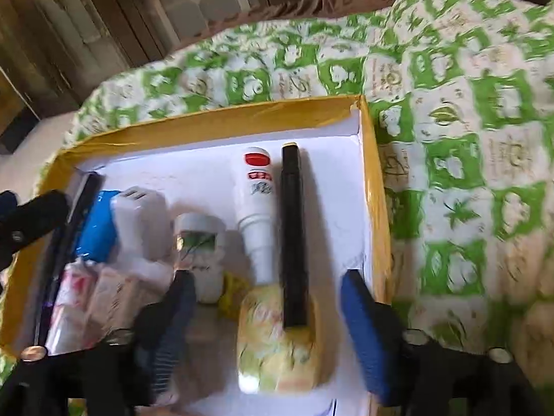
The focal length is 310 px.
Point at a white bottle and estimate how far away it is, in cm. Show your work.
Location: (255, 191)
Opposite edges: (237, 217), (275, 213)
Apparent span = √((275 - 237)² + (217 - 213)²) = 38 px
Real span ≈ 2.5 cm
Depth = focal length · real span / apparent span = 310 · 2.5 / 38 = 20.4 cm
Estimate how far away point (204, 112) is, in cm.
23.5
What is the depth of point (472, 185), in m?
0.174
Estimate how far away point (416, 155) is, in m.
0.199
